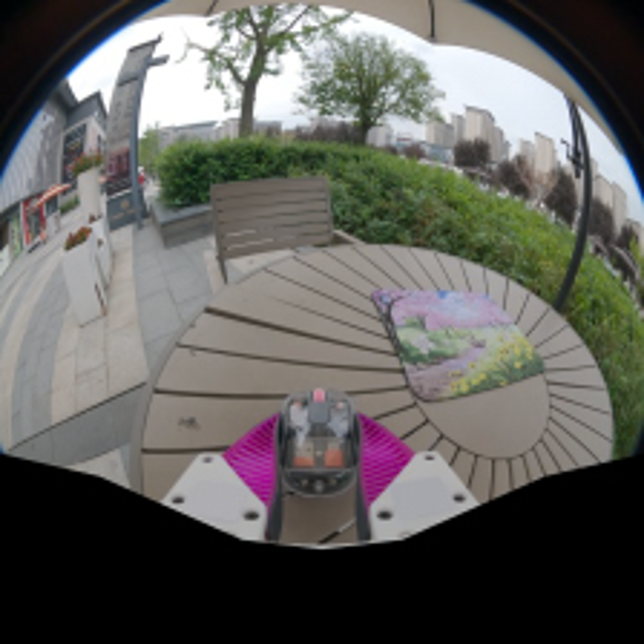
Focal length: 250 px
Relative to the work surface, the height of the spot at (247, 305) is 0.0 cm.
